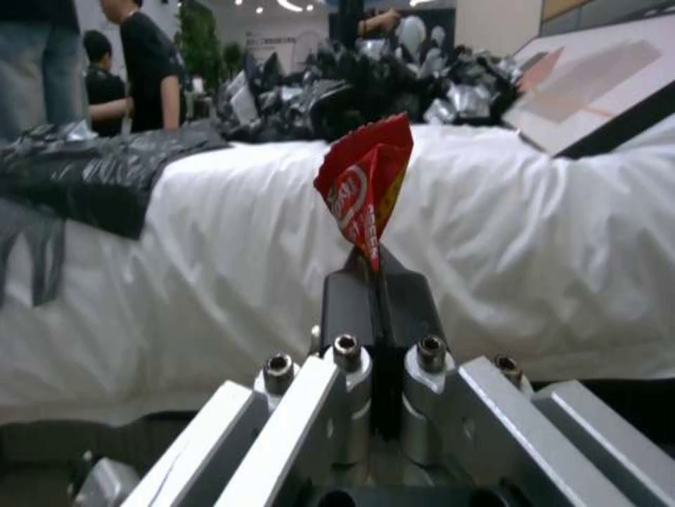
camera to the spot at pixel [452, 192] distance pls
436 mm
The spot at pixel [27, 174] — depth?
530 mm
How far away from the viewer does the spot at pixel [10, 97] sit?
987 mm
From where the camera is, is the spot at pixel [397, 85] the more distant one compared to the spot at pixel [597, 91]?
yep
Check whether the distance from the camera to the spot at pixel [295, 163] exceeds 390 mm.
yep
